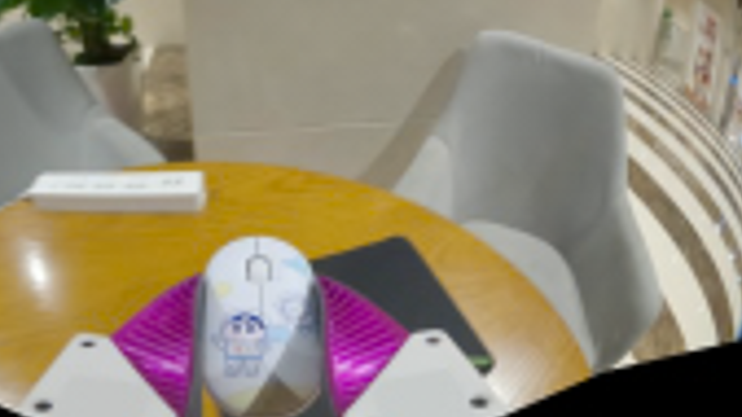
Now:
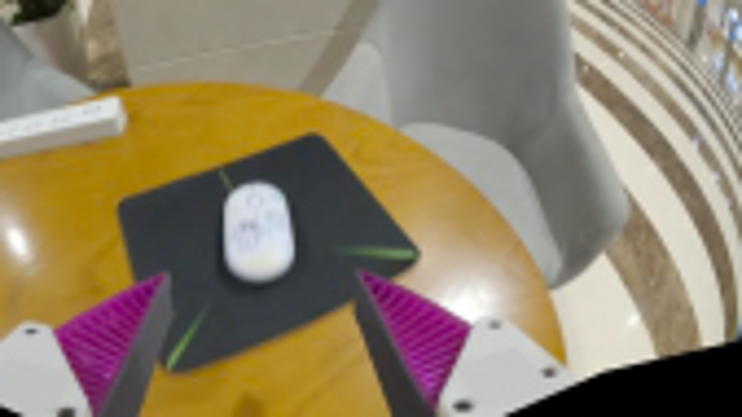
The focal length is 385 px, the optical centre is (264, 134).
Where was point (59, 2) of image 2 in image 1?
[124, 50]
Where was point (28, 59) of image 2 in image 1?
[91, 105]
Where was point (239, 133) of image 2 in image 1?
[324, 228]
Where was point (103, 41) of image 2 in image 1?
[160, 96]
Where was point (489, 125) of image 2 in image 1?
[543, 225]
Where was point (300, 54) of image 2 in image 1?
[367, 142]
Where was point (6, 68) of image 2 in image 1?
[67, 109]
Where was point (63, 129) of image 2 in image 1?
[137, 195]
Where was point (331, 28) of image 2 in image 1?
[400, 118]
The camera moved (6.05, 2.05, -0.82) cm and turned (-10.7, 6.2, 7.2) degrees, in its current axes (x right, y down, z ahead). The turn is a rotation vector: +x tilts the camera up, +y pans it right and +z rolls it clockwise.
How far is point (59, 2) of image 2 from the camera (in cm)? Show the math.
In image 1: (124, 50)
Lens distortion: too large to triangulate
Depth by eye ≈ 154.3 cm
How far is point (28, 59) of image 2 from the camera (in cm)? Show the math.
In image 1: (91, 105)
Lens distortion: too large to triangulate
Depth by eye ≈ 92.7 cm
